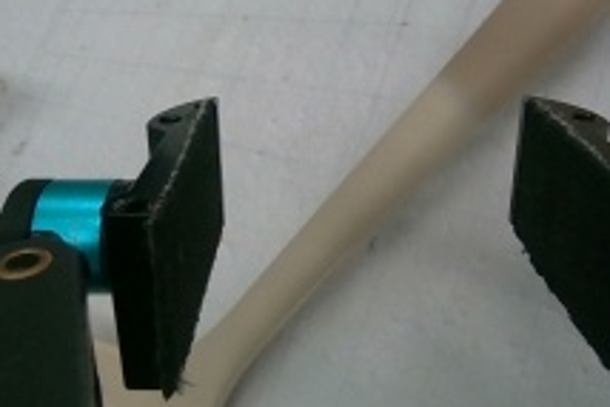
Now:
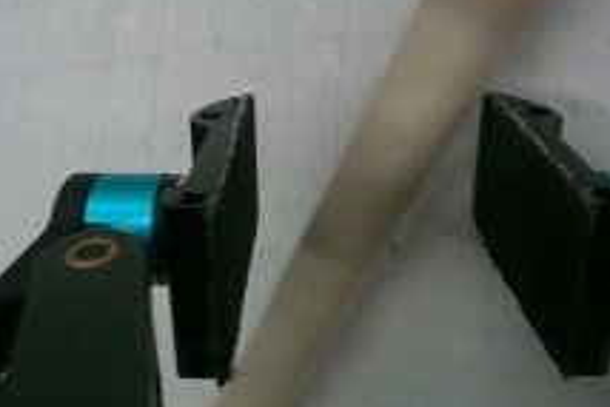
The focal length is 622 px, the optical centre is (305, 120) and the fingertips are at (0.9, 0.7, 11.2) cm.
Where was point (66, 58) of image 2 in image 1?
[164, 61]
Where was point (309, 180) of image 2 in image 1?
[324, 188]
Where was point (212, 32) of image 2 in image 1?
[283, 69]
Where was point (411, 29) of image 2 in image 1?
[418, 99]
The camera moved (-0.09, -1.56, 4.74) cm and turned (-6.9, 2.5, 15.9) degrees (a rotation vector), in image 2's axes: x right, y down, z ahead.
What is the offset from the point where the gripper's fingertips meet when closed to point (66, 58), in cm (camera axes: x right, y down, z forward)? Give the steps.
In image 1: (164, 61)
Lens distortion: small
Without the rotation = (164, 61) rotated by (6.9, -2.5, -15.9) degrees = (112, 30)
Parallax in x = 112 - 66 = 46 px
Pixels from centre = 112 - 305 = -193 px
Depth = (focal length · move right - pixels from centre · move ahead) / parallax = (622 · (-0.09) - (-193) · 4.74) / 46 = (-55.98 - (-914.82)) / 46 = 858.84 / 46 = 18.7 cm
Right of the camera = (x - centre x) · depth / focal length = (66 - 305) · 18.7 / 622 = -7.2 cm
Down from the camera = (y - centre y) · depth / focal length = (58 - 120) · 18.7 / 622 = -1.9 cm
Offset = (right, down, depth) - fingertips = (-7.2, -1.9, 18.7) - (0.9, 0.7, 11.2) = (-8.1, -2.6, 7.5) cm
Between the fingers? no
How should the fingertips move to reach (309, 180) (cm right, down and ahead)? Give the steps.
In image 1: (324, 188)
Lens distortion: small
Without the rotation = (324, 188) rotated by (6.9, -2.5, -15.9) degrees = (305, 110)
Parallax in y = 110 - 180 = -70 px
Pixels from centre = 110 - 120 = -10 px
Depth = (focal length · move down - pixels from centre · move ahead) / parallax = (622 · (-1.56) - (-10) · 4.74) / (-70) = (-970.32 - (-47.4)) / (-70) = -922.92 / (-70) = 13.2 cm
Right of the camera = (x - centre x) · depth / focal length = (309 - 305) · 13.2 / 622 = 0.1 cm
Down from the camera = (y - centre y) · depth / focal length = (180 - 120) · 13.2 / 622 = 1.3 cm
Offset = (right, down, depth) - fingertips = (0.1, 1.3, 13.2) - (0.9, 0.7, 11.2) = (-0.8, 0.6, 2.0) cm
Between the fingers? no
